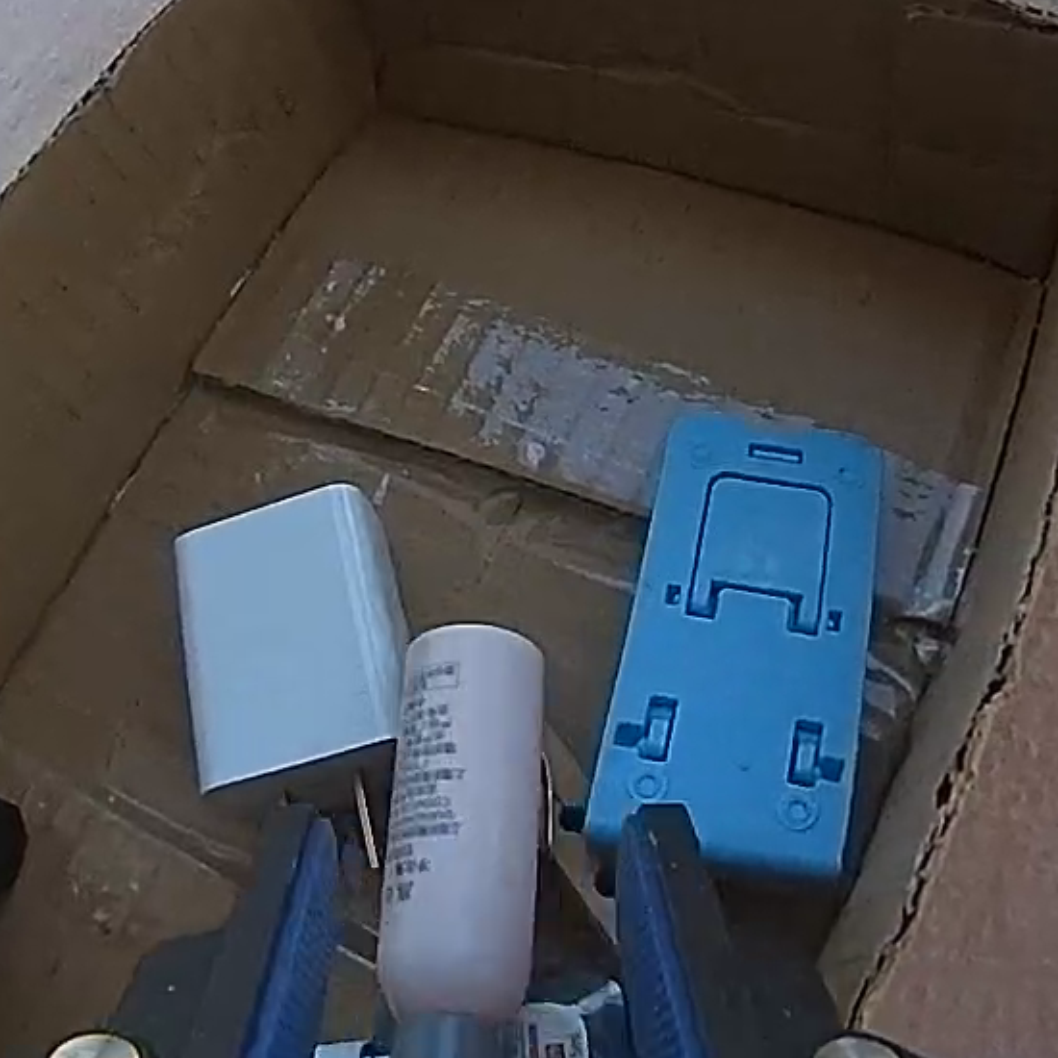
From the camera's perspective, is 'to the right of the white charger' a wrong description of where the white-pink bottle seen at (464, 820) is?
No.

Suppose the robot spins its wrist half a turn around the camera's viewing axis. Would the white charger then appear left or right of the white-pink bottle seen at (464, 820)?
Right.

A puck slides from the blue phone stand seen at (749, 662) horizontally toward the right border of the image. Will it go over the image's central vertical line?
No.

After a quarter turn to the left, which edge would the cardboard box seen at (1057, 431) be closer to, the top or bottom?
Top.

